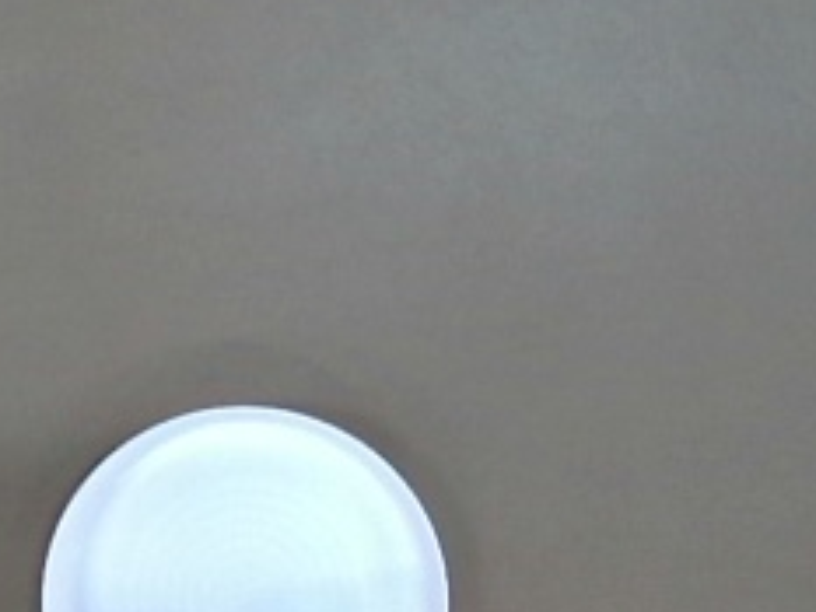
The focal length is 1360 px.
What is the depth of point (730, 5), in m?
0.585
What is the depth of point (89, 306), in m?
0.608
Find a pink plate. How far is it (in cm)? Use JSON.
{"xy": [215, 543], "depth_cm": 62.5}
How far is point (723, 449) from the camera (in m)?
0.618
